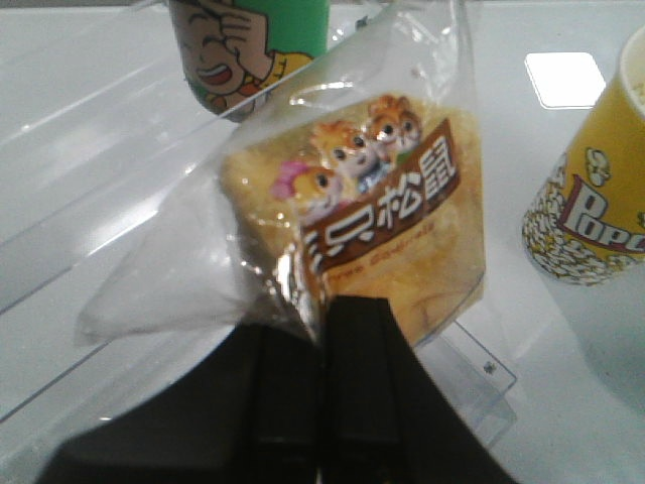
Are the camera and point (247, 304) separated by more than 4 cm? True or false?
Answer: True
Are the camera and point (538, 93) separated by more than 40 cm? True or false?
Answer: True
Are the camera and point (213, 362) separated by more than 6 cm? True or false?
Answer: True
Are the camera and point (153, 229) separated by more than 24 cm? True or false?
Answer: False
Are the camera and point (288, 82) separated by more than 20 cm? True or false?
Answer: False
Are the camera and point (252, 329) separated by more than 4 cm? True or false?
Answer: True
